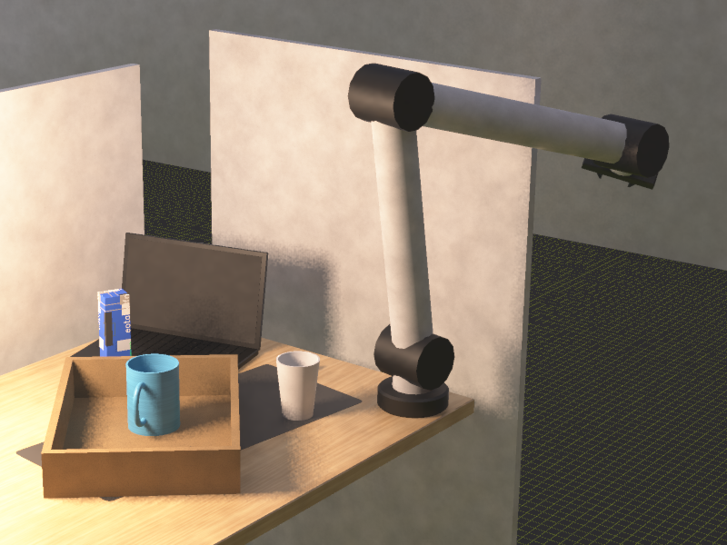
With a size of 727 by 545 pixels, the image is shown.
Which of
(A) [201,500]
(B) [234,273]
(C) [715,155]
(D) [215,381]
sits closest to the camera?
(A) [201,500]

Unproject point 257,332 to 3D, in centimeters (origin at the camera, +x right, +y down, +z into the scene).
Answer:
(-20.1, 11.5, 297.5)

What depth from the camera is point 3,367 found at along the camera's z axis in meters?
2.97

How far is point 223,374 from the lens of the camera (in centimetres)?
277.2

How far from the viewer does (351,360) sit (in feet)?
10.29

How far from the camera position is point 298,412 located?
2.69 meters

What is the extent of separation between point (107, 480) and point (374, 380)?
642 millimetres

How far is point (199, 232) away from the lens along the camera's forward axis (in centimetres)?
614.7

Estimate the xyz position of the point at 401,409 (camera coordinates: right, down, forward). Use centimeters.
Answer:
(6.5, 23.6, 270.6)

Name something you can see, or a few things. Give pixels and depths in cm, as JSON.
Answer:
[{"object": "cup", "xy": [297, 383], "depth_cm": 266.2}, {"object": "mug", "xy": [153, 394], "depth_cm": 259.0}]

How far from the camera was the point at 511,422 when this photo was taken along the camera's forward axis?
9.639 feet

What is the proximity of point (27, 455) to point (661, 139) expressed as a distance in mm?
1213

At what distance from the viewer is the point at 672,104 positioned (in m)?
5.76

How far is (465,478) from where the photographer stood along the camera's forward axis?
303.6 centimetres

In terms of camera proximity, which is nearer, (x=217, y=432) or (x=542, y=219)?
(x=217, y=432)

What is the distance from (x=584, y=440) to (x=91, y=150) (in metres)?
1.86

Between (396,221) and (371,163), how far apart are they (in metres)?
0.41

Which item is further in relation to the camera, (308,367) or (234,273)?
(234,273)
